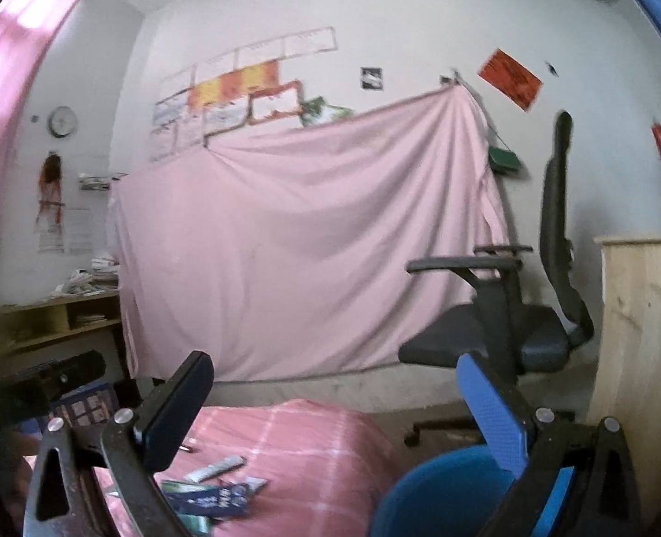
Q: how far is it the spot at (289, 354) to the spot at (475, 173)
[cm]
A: They're about 111.5 centimeters apart.
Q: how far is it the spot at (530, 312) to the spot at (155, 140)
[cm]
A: They're about 197.5 centimeters apart.
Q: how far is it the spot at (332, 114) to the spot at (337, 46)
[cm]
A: They're about 46.7 centimeters apart.
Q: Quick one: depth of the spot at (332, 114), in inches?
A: The depth is 46.7 inches.
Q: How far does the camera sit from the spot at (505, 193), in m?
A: About 1.079 meters.
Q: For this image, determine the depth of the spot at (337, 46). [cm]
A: Estimated at 117.6 centimeters.
